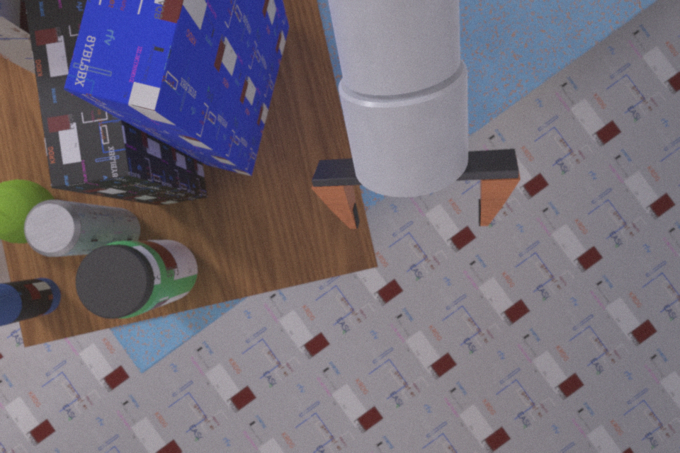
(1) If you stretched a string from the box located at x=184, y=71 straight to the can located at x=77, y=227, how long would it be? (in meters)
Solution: Around 0.217 m, point to point.
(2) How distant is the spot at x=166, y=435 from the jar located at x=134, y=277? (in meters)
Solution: ~1.238 m
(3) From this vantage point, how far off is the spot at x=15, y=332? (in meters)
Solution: Roughly 1.437 m.
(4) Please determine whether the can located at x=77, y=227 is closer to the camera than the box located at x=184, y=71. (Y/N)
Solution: N.
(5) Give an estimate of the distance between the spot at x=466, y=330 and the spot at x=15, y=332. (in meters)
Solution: Around 1.423 m.
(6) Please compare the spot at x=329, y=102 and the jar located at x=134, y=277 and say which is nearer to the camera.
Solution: Pretty sure it's the jar located at x=134, y=277.
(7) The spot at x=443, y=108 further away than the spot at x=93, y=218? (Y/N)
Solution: N.
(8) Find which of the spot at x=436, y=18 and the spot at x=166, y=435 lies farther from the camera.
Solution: That's the spot at x=166, y=435.
